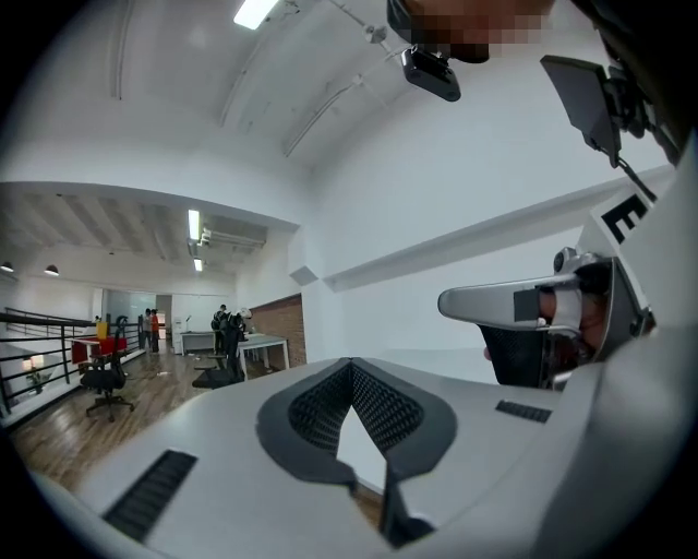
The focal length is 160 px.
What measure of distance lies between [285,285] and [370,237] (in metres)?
1.750

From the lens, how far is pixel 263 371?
9.476ft

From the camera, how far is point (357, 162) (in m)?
1.492

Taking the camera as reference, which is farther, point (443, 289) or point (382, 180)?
point (382, 180)

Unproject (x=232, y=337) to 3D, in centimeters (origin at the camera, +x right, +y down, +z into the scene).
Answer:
(-128.3, 67.4, 155.0)

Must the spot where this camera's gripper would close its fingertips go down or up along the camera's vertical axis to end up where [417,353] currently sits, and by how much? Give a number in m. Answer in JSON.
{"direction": "down", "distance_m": 0.492}

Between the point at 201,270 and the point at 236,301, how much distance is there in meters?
1.651

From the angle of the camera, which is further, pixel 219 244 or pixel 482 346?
pixel 219 244

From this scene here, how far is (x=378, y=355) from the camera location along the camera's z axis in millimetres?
1351

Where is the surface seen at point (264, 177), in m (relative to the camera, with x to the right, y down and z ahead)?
(-0.951, -1.141, 1.581)

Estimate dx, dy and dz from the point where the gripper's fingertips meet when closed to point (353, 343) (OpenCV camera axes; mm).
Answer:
(51, 615, 1484)

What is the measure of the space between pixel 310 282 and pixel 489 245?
1693 millimetres

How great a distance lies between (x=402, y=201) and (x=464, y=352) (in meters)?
1.120

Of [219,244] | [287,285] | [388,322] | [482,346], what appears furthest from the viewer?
[219,244]

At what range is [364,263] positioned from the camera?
4.470 ft

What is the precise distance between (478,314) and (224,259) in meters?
6.019

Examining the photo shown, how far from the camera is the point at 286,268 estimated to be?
2.544 meters

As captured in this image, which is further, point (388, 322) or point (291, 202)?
point (291, 202)

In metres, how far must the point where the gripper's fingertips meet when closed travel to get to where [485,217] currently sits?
1.064

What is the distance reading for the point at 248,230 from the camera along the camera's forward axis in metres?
3.389

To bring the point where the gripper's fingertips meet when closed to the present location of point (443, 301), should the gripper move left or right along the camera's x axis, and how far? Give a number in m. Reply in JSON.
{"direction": "right", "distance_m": 0.067}

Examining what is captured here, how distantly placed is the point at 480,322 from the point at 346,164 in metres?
1.989

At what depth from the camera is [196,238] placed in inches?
107.74

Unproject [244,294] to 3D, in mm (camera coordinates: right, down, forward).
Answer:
(-3120, 507, 4478)

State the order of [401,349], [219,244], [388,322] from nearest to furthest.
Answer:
[401,349] < [388,322] < [219,244]

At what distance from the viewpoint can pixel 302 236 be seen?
176.8cm

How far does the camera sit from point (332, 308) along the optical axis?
174.8cm
